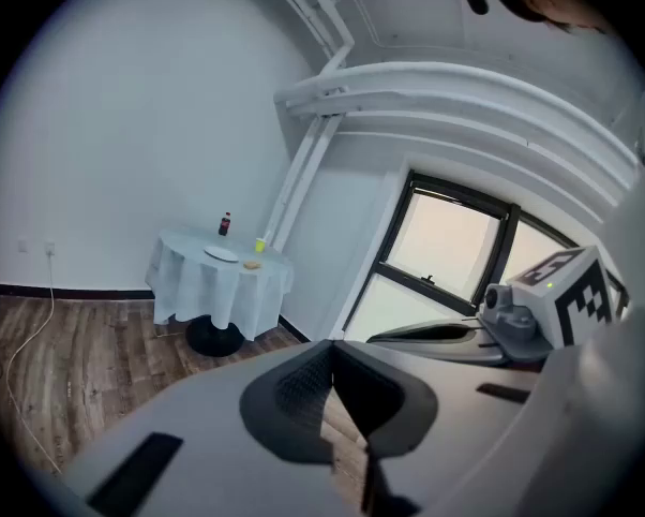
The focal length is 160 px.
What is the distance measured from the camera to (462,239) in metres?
1.05

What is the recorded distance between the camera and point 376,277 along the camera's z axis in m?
1.38

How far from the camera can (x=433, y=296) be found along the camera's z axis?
43.49 inches

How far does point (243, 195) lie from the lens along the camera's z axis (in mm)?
1359

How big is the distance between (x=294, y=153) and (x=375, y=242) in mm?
1278

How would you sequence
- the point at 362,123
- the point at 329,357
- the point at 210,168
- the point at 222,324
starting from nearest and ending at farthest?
the point at 329,357
the point at 222,324
the point at 210,168
the point at 362,123

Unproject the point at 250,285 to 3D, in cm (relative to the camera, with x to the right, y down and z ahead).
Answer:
(-31.2, 11.6, 66.1)

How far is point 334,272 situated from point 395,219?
692 mm

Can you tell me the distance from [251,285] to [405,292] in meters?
1.17

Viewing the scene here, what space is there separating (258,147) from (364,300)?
66.88 inches

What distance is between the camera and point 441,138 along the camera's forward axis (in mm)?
863

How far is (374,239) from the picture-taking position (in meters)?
1.12

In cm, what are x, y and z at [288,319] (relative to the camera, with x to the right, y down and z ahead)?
(-31.6, 56.3, 143.6)

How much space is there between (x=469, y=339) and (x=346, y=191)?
1.31m

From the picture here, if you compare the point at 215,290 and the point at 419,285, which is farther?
the point at 419,285

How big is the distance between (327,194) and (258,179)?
67.6 cm

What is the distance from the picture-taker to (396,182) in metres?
1.05

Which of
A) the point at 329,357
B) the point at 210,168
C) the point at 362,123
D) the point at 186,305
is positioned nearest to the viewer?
the point at 329,357

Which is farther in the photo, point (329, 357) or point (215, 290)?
point (215, 290)

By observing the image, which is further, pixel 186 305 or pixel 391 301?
pixel 391 301

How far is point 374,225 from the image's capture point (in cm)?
110.2

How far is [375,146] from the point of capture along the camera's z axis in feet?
3.77

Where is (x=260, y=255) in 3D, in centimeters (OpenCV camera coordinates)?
(-37.4, -1.8, 95.2)
